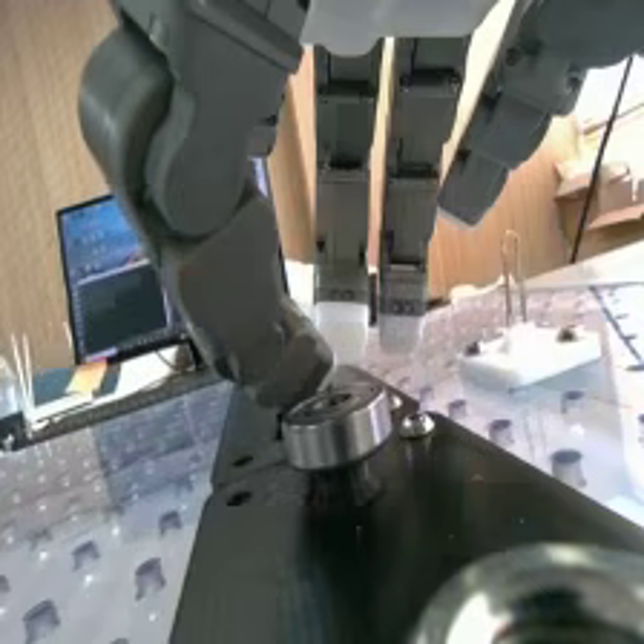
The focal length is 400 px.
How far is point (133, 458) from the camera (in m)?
0.202
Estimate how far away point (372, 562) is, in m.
0.064
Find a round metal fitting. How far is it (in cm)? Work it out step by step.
Pixel: (340, 426)
Edge pixels: (287, 443), (390, 409)
Span in the image = sqrt((390 - 287)^2 + (443 - 409)^2) = 108 px
True span: about 2.2 cm
Distance = focal length * true span / span in the image = 400 * 2.2 / 108 = 8.1 cm
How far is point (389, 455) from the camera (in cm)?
10.0
